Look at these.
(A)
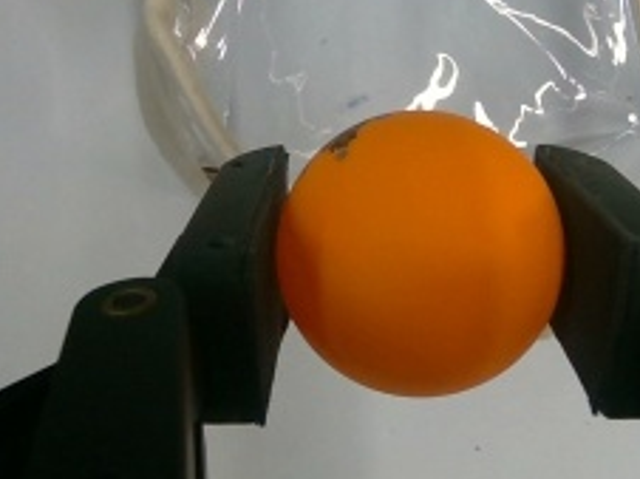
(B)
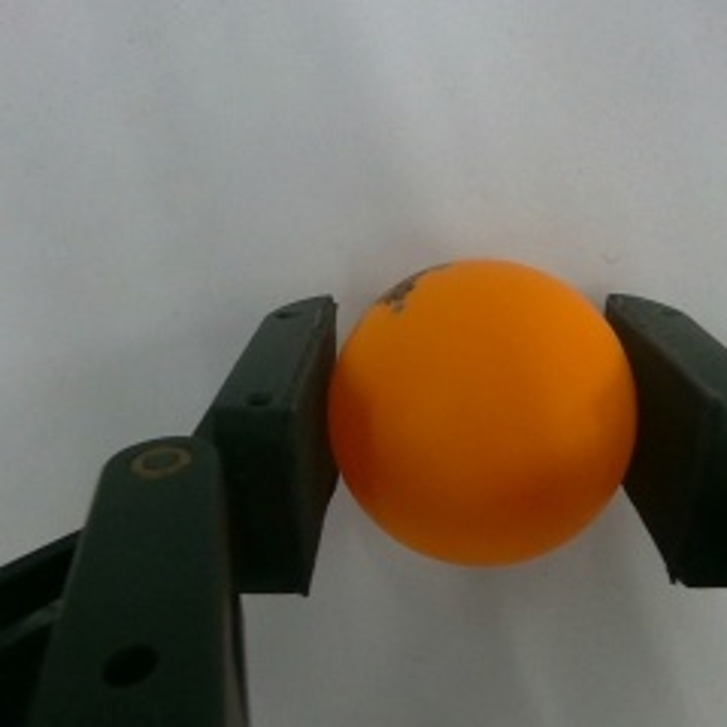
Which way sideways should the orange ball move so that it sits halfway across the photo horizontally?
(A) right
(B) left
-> B
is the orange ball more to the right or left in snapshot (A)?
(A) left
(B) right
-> B
